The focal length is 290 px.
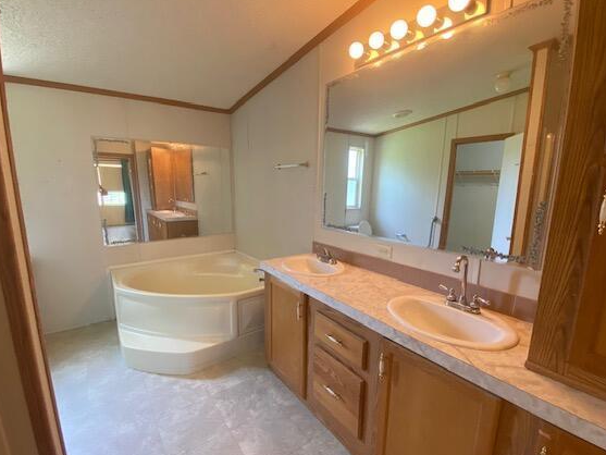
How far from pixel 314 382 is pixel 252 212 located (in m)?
1.99

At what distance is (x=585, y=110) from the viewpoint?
2.56ft

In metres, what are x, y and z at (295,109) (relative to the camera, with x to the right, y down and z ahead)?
(-0.07, -0.99, 2.48)

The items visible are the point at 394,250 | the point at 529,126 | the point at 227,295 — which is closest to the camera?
the point at 529,126

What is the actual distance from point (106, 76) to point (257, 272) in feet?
7.35

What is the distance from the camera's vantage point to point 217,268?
3447 millimetres

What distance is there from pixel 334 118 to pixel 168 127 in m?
2.03

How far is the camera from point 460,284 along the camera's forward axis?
4.76 ft

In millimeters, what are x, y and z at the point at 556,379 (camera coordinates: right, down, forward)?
(737, 444, 840)

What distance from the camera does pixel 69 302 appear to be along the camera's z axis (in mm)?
2801

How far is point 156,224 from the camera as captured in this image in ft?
10.6

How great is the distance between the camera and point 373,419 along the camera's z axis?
135 centimetres

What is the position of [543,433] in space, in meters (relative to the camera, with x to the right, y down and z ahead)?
(0.66, 0.57, 0.78)

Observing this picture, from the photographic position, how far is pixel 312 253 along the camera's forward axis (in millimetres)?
2408

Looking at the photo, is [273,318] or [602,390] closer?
[602,390]

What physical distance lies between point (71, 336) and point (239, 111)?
2855 millimetres

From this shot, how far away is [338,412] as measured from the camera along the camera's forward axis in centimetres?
154

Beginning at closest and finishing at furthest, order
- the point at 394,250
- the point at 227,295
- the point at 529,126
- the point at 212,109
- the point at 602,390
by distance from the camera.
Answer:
the point at 602,390 < the point at 529,126 < the point at 394,250 < the point at 227,295 < the point at 212,109

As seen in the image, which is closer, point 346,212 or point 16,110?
point 346,212

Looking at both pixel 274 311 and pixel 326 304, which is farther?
pixel 274 311

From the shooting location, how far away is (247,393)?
6.56ft

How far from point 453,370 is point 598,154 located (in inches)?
29.7

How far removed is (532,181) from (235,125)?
3.00m
